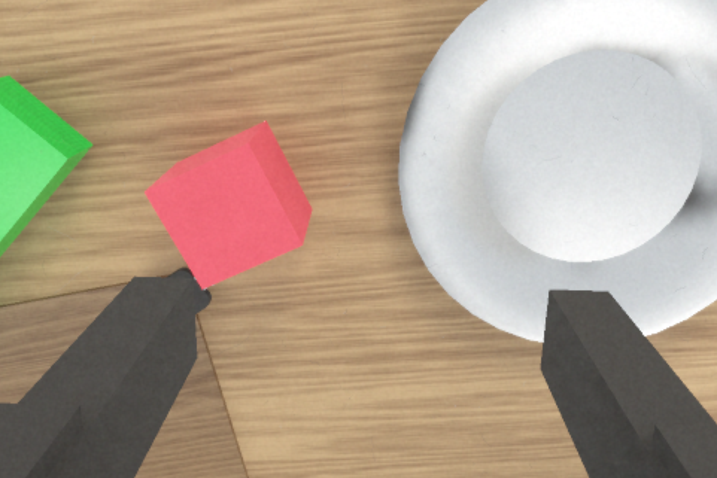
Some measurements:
- hand move to the spot at (199, 417) (centimetres; count left and down and forward as positive): [8.1, 11.0, 12.3]
- required lateral move for the cube @ (233, 206): left
- the plate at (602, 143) forward separation from the jaw tips along the tool axis (centimetres): 11.9
- Wrist-cam up/down from the gripper axis toward the plate: up
- tool tip to the cube @ (233, 206) along axis (centimetres): 8.1
- claw alignment to the spot at (594, 3) (centimetres; use signs: + is left and down): [-8.0, -7.4]
- sideways alignment to the plate (centimetres; positive means left): -9.1
